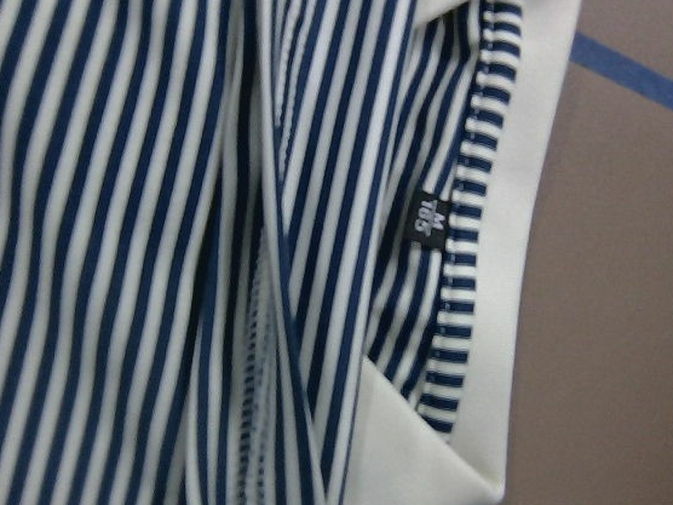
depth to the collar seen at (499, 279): 160 millimeters
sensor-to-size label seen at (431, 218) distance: 152 millimeters
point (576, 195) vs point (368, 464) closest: point (368, 464)
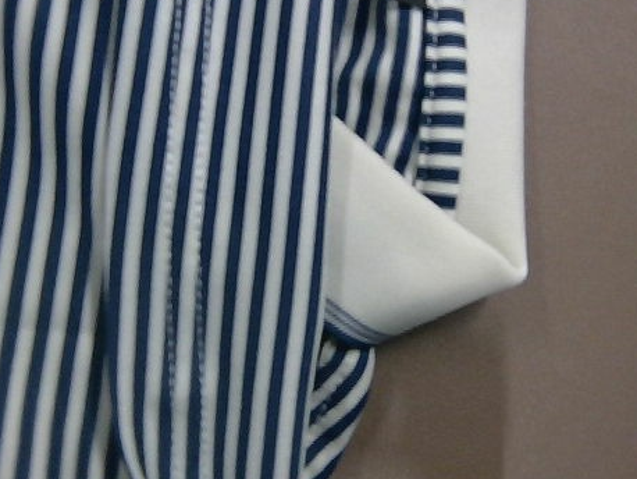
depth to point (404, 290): 149 millimeters
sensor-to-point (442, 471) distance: 166 millimeters
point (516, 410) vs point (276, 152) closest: point (276, 152)
